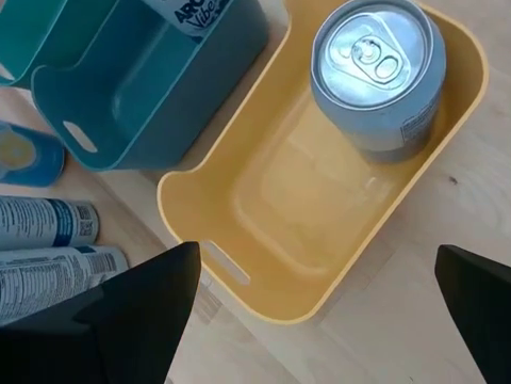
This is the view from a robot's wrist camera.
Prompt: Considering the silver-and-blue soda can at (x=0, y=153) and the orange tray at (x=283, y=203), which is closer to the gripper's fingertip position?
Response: orange tray

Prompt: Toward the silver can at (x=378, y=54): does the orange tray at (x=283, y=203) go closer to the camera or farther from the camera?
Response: closer

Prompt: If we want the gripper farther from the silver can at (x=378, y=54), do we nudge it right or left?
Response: left

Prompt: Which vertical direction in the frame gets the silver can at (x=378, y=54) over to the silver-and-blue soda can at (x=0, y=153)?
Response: down

